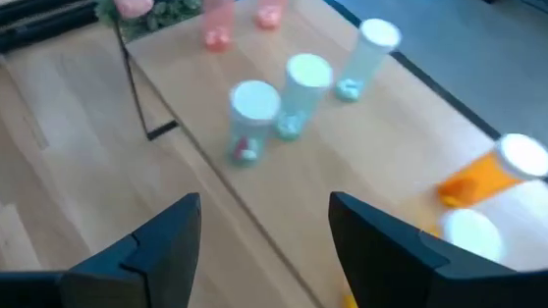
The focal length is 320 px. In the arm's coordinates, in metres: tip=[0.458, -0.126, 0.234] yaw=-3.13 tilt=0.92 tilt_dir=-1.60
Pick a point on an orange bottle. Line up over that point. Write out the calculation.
Orange bottle: pixel (514, 164)
Where the gripper would land: (234, 297)
Gap right in the picture ≈ 0.137 m
Gap up in the picture ≈ 0.041 m
Picture right, in the arm's axes = (cos(yaw), sin(yaw)) = (cos(-3.13), sin(-3.13)) = (-1.000, -0.012)
Picture up, in the arm's axes = (-sin(yaw), cos(yaw)) = (0.012, -1.000)
Move = gap right · picture right + gap up · picture up = 0.137 · (-1.000, -0.012) + 0.041 · (0.012, -1.000) = (-0.137, -0.043) m
New position = tip + move = (0.458, -0.126) + (-0.137, -0.043) = (0.321, -0.169) m
Length of the move = √((-0.137)² + (-0.043)²) = 0.144 m
Lined up already (within 0.02 m)? 0.144 ≥ 0.02, so no
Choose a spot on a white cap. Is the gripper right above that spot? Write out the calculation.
White cap: pixel (254, 96)
Where the gripper would land: (234, 297)
Gap right in the picture ≈ -0.001 m
Gap up in the picture ≈ 0.073 m
Picture right, in the arm's axes = (cos(yaw), sin(yaw)) = (cos(-3.13), sin(-3.13)) = (-1.000, -0.012)
Picture up, in the arm's axes = (-sin(yaw), cos(yaw)) = (0.012, -1.000)
Move = gap right · picture right + gap up · picture up = -0.001 · (-1.000, -0.012) + 0.073 · (0.012, -1.000) = (0.002, -0.073) m
New position = tip + move = (0.458, -0.126) + (0.002, -0.073) = (0.460, -0.199) m
Length of the move = √(0.002² + (-0.073)²) = 0.073 m
Lined up (within 0.02 m)? 0.073 ≥ 0.02, so no
